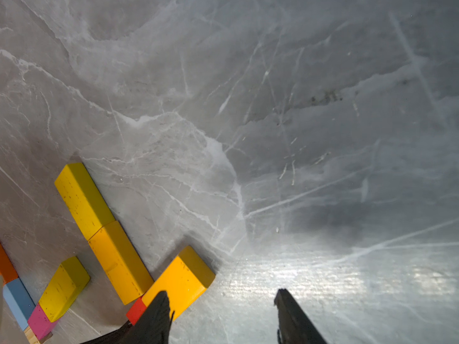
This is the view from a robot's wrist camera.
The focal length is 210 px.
How far does the TCP still need to travel forward to reach the level of the pink block, in centimetres? A rough figure will do. Use a full sentence. Answer: The gripper's remaining advance to be level with the pink block is 10 centimeters.
L/R offset to the pink block from the tips, in centimetres? A rough figure will do. Use a full sentence. Answer: The lateral move that lines the hand up with the pink block is 23 centimeters to the left.
How far vertically does the pink block sit from the gripper's forward line, in the gripper's own frame, in centimetres? A rough figure will do. Use a full sentence. Answer: Seen from the wrist camera, the pink block sits off the gripper axis vertically, at 18 centimeters down.
